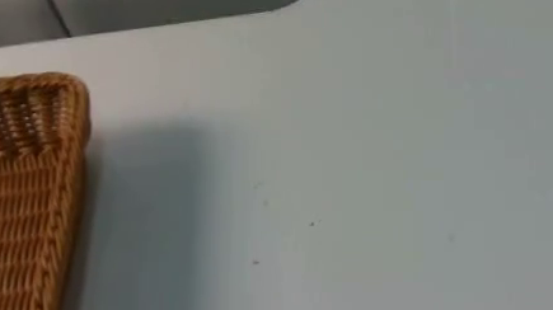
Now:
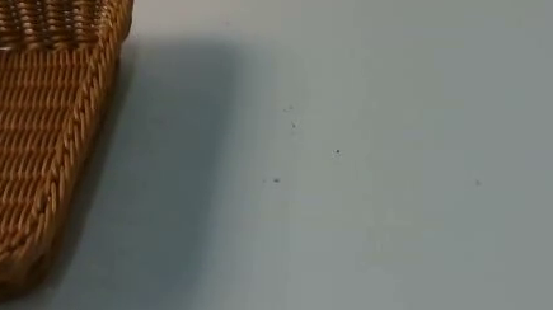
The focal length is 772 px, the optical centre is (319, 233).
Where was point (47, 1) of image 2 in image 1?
[5, 111]
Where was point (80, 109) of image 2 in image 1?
[54, 227]
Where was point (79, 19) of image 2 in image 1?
[39, 123]
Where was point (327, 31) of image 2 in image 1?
[283, 97]
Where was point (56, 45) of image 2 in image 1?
[21, 150]
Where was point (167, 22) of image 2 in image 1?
[126, 108]
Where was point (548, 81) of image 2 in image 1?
[502, 122]
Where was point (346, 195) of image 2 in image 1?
[323, 267]
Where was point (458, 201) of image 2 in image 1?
[431, 259]
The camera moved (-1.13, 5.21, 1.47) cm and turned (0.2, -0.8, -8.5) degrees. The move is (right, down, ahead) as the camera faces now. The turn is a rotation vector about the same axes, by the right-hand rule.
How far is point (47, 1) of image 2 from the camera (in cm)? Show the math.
Match in image 1: (5, 111)
Lens distortion: small
With the camera's turn undone = (5, 111) rotated by (-0.2, 0.8, 8.5) degrees = (39, 70)
Parallax in y = 70 − 1 = 69 px
Pixels from centre = 70 − 233 = -163 px
Depth = (focal length × move down − pixels from centre × move ahead) / parallax = (772 × 5.21 − (-163) × 1.47) / 69 = (4022.12 − (-239.61)) / 69 = 4261.73 / 69 = 61.8 cm
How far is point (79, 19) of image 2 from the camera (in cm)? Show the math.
Match in image 1: (39, 123)
Lens distortion: small
With the camera's turn undone = (39, 123) rotated by (-0.2, 0.8, 8.5) degrees = (70, 87)
Parallax in y = 87 − 19 = 68 px
Pixels from centre = 87 − 233 = -146 px
Depth = (focal length × move down − pixels from centre × move ahead) / parallax = (772 × 5.21 − (-146) × 1.47) / 68 = (4022.12 − (-214.62)) / 68 = 4236.74 / 68 = 62.3 cm
